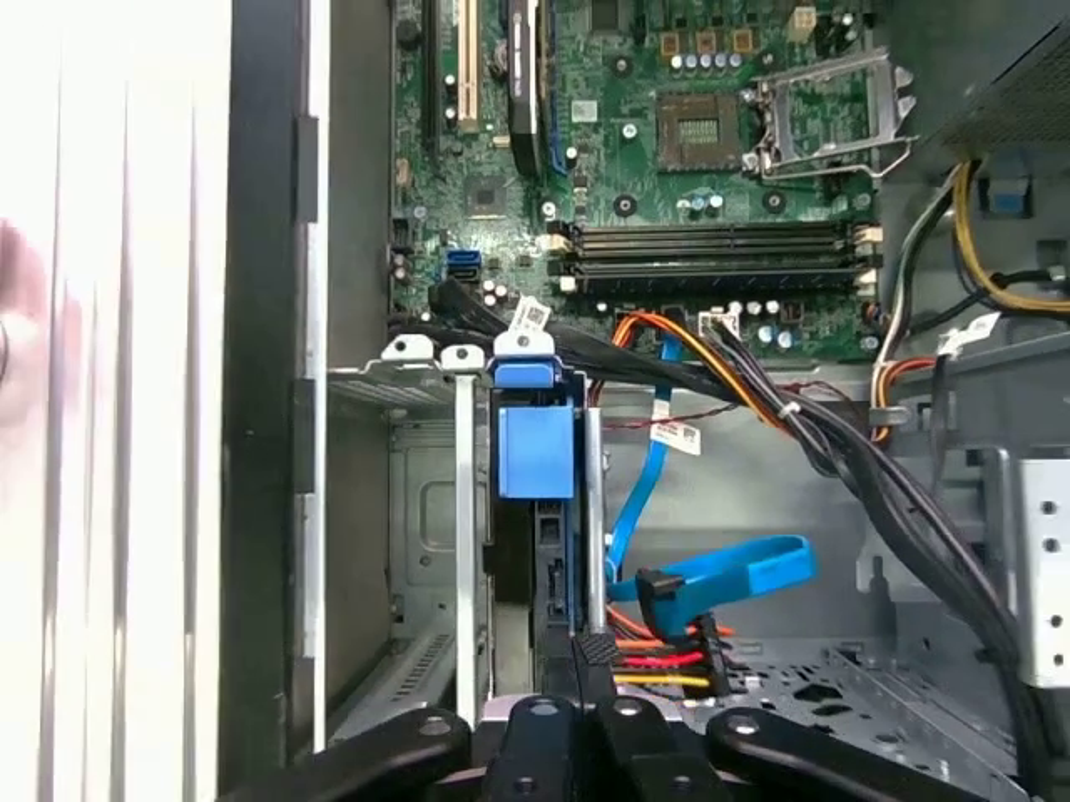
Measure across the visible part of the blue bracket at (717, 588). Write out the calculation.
Actual span: about 5.2 cm
Opposite edges: (645, 609), (815, 560)
Span in the image = sqrt((815 - 645)^2 + (609 - 560)^2) = 177 px
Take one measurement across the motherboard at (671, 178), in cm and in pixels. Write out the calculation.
Actual span: about 24.1 cm
Opposite edges: (394, 174), (872, 181)
Span in the image = sqrt((872 - 394)^2 + (181 - 174)^2) = 478 px
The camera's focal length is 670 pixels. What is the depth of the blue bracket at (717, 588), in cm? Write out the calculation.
Depth = focal length * actual span / span in the image = 670 * 5.2 / 177 = 19.7 cm
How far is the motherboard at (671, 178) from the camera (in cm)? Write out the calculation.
Depth = focal length * actual span / span in the image = 670 * 24.1 / 478 = 33.8 cm
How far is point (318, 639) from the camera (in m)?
0.181
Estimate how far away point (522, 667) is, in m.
0.192
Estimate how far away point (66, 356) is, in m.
0.366
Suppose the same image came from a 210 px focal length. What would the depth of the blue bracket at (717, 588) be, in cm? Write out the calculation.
Depth = focal length * actual span / span in the image = 210 * 5.2 / 177 = 6.2 cm
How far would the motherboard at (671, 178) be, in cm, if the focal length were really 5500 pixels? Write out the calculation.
Depth = focal length * actual span / span in the image = 5500 * 24.1 / 478 = 277.3 cm
